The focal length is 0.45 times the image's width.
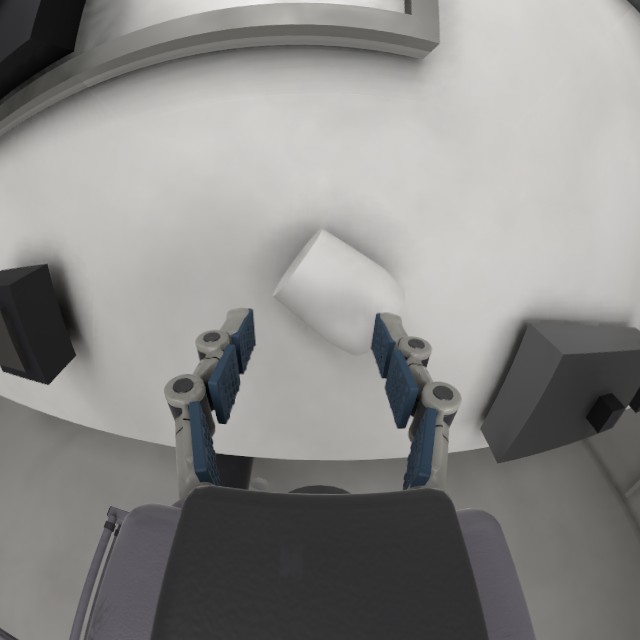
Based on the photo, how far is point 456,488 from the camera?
77.5cm

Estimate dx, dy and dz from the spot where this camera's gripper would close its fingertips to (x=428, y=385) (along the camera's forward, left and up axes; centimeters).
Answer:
(-4.3, -4.2, -1.2)

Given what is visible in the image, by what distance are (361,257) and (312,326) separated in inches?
2.32

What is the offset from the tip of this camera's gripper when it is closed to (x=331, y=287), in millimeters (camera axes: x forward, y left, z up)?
(39, -10, 32)

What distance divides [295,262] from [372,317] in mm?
70

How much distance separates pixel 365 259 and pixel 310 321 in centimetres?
5.7

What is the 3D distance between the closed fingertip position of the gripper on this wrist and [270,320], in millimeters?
127

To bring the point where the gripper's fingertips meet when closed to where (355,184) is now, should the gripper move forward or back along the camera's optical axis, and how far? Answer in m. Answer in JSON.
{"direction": "forward", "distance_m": 0.065}

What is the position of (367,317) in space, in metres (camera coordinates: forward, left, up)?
(0.184, -0.031, 0.002)

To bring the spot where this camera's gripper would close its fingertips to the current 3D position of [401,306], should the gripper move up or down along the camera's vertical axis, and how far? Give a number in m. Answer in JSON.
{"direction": "up", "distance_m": 0.021}

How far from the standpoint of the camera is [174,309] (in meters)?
0.25

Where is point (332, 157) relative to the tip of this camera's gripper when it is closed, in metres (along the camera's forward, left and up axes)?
(0.055, -0.012, 0.134)

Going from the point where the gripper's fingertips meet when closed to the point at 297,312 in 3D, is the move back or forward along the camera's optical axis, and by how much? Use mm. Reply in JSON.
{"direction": "forward", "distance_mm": 57}

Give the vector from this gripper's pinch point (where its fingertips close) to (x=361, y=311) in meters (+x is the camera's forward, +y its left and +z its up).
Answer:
(0.044, -0.030, 0.017)

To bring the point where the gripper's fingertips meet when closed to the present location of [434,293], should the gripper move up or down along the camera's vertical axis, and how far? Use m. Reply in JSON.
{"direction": "up", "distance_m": 0.036}

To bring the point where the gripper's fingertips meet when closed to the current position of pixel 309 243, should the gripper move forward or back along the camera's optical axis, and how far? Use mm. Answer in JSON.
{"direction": "forward", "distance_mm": 66}

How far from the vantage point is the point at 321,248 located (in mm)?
178

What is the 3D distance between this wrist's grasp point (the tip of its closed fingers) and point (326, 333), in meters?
0.06

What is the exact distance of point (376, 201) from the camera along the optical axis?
0.21 meters

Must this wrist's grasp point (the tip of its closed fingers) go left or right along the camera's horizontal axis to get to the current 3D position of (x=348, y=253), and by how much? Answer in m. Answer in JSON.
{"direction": "right", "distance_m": 0.022}
